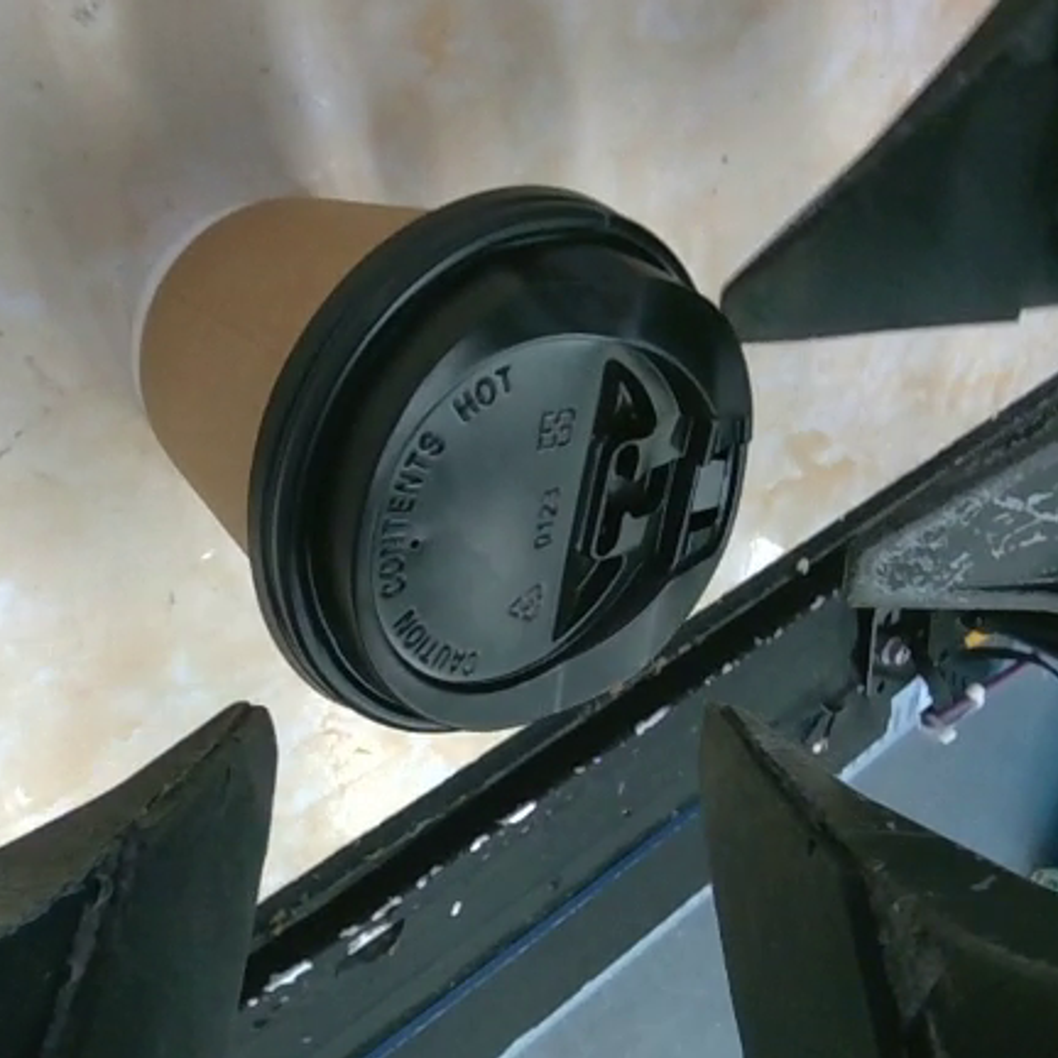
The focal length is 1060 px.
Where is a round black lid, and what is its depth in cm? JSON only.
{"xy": [513, 405], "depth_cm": 14.5}
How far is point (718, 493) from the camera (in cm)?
18.1
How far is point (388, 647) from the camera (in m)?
0.152
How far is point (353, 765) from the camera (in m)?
0.309
